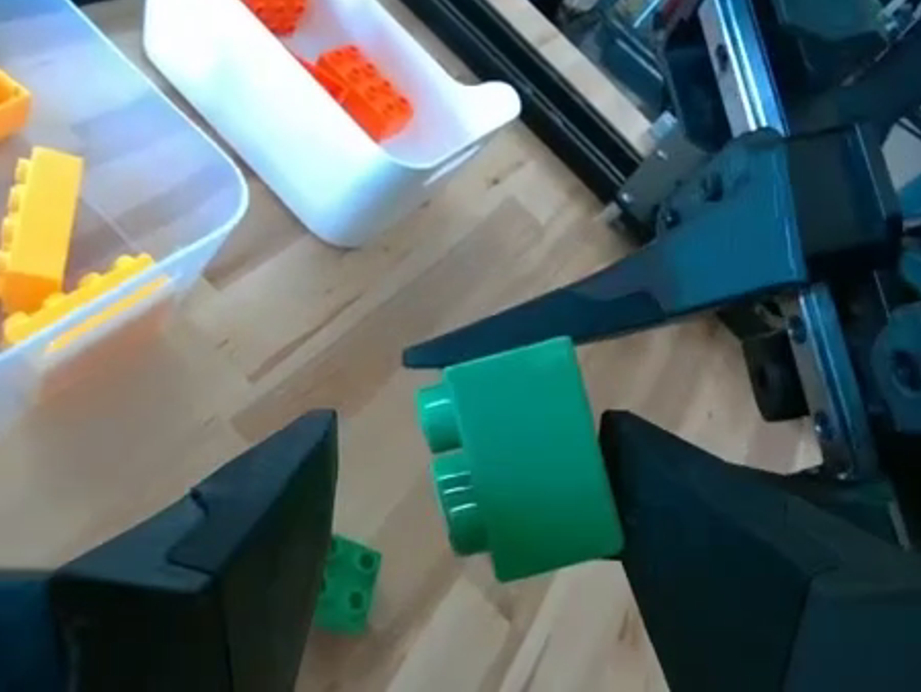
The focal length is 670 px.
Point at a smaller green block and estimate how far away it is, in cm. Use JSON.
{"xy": [348, 582], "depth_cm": 26.8}
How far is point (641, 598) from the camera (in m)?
0.09
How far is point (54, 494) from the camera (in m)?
0.25
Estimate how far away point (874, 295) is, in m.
0.14
